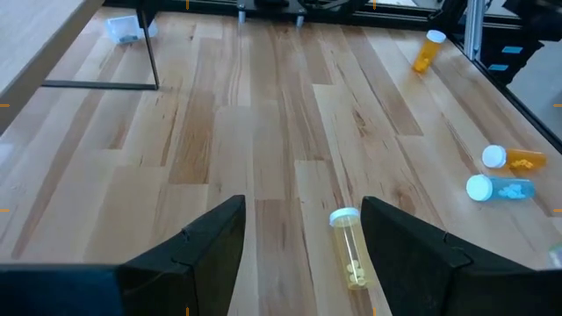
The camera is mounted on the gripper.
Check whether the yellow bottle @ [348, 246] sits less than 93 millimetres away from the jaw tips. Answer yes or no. no
